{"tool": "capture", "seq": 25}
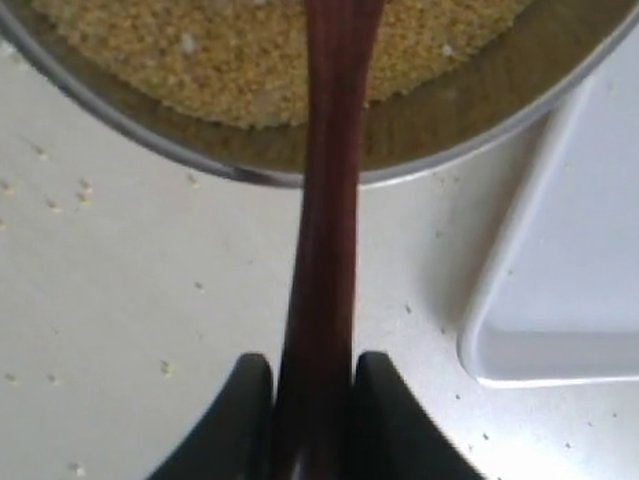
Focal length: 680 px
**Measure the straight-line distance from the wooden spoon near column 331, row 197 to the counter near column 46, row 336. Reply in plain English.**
I'd say 0.124 m.

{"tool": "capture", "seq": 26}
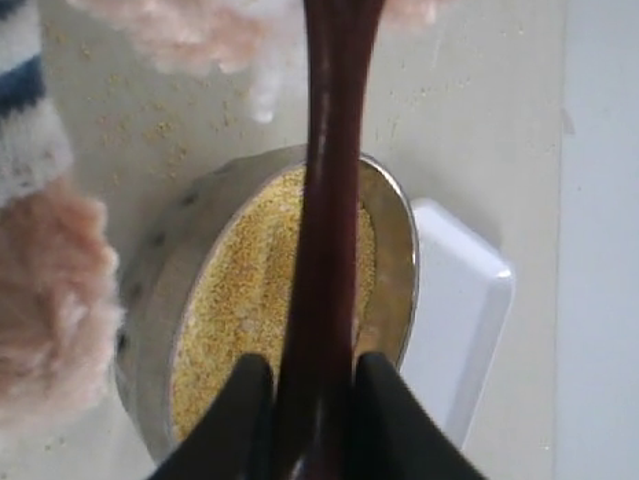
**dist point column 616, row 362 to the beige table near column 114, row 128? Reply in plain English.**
Roughly 0.547 m in a straight line.

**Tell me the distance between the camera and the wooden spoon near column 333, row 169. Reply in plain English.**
It's 0.106 m away.

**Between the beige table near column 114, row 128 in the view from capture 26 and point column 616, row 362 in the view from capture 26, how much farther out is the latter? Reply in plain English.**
0.394 m more distance.

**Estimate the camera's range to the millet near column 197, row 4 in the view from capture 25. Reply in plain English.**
I'd estimate 0.117 m.

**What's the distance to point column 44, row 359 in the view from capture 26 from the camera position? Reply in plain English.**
I'd say 0.109 m.

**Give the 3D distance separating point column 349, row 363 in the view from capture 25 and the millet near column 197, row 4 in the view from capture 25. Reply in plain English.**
approx 0.066 m

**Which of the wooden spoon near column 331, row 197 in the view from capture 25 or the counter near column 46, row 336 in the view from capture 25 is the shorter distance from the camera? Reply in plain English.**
The wooden spoon.

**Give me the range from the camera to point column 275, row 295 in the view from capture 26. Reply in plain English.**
Point column 275, row 295 in the view from capture 26 sits about 0.277 m away.

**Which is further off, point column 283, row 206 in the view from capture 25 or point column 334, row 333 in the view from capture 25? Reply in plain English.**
Point column 283, row 206 in the view from capture 25 is the farther one.

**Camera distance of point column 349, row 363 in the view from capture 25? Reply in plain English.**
About 0.108 m.

